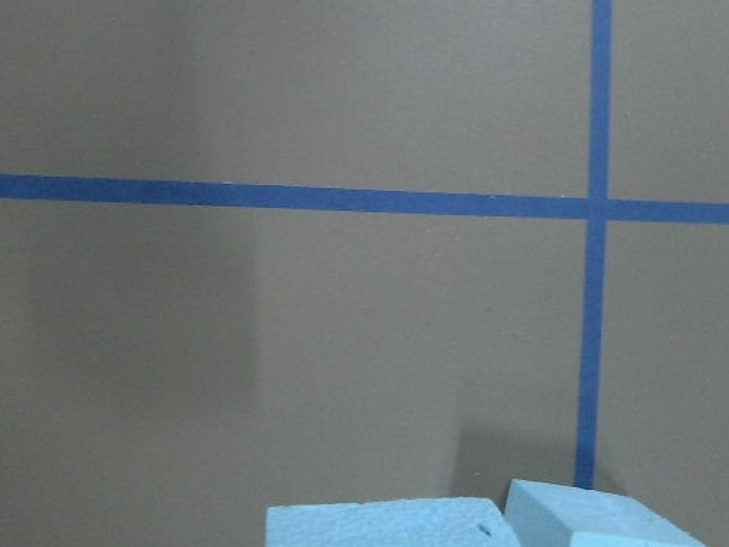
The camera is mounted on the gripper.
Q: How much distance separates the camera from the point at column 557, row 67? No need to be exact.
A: Somewhere near 0.31 m.
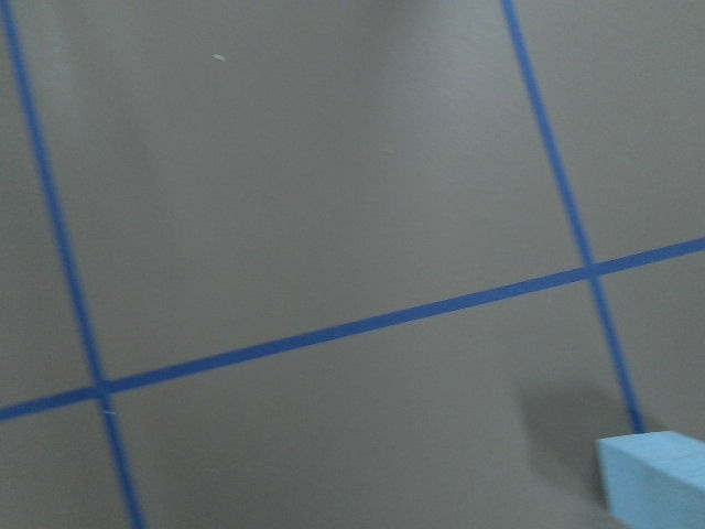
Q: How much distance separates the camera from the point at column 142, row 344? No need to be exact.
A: Somewhere near 0.40 m.
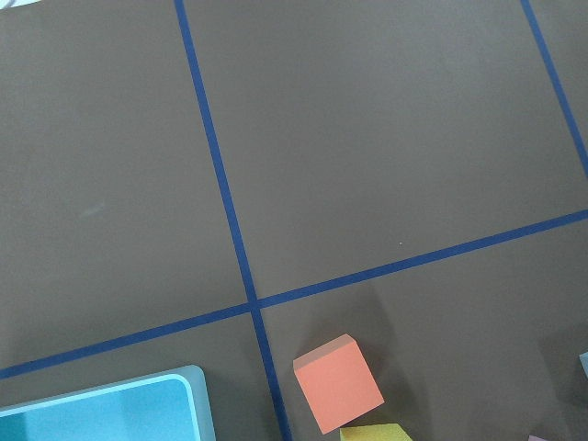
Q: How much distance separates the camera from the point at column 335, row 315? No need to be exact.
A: Somewhere near 0.45 m.
